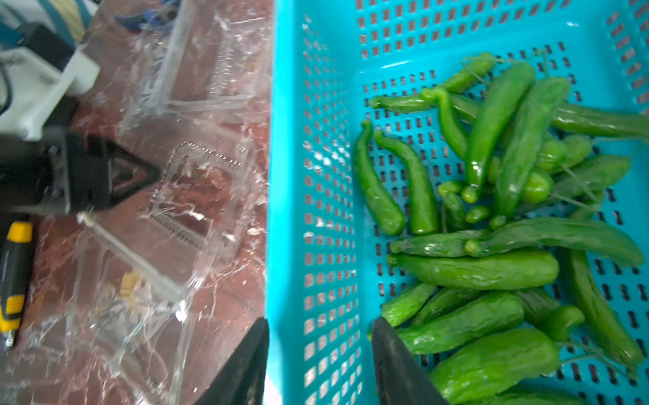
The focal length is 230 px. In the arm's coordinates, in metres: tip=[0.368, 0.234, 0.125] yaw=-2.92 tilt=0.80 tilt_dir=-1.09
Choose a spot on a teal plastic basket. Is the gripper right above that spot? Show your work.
Teal plastic basket: pixel (316, 210)
Where the gripper would land: (345, 308)
Error right in the picture ≈ -0.011 m
Error up in the picture ≈ 0.058 m
Picture right, in the arm's axes = (cos(yaw), sin(yaw)) = (cos(-2.92), sin(-2.92)) = (-0.976, -0.220)
Picture up, in the arm's axes = (-sin(yaw), cos(yaw)) = (0.220, -0.976)
Move = error right × picture right + error up × picture up = -0.011 × (-0.976, -0.220) + 0.058 × (0.220, -0.976) = (0.023, -0.054) m
New position = tip + move = (0.368, 0.234) + (0.023, -0.054) = (0.391, 0.180) m
Length of the move = √(0.023² + (-0.054)²) = 0.059 m
Lined up (within 0.02 m)? 0.059 ≥ 0.02, so no
